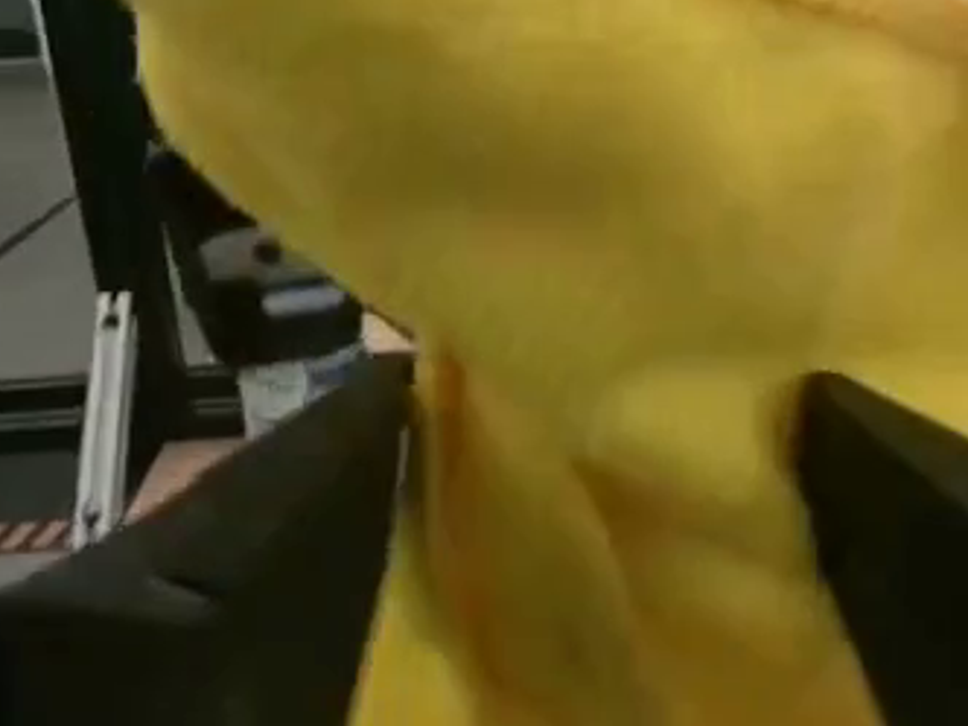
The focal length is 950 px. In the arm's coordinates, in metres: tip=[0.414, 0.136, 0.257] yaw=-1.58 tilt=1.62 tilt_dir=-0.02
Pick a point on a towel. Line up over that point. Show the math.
Towel: at (631, 147)
Where the gripper would land: (609, 400)
Offset right in the image: about 0.003 m
Offset up in the image: about -0.009 m, after correcting for the viewing angle (in raw pixels, the point is above the landing spot)
Image right, in the arm's axes = (cos(yaw), sin(yaw)) = (cos(-1.58), sin(-1.58)) = (-0.009, -1.000)
Image up, in the arm's axes = (-sin(yaw), cos(yaw)) = (1.000, -0.009)
Move = offset right * image right + offset up * image up = 0.003 * (-0.009, -1.000) + (-0.009) * (1.000, -0.009) = (-0.009, -0.003) m
Target = tip + move = (0.414, 0.136) + (-0.009, -0.003) = (0.405, 0.133) m
Distance to move = sqrt((-0.009)^2 + (-0.003)^2) = 0.009 m
Lined up to begin with (within 0.02 m)? 0.009 < 0.02, so yes
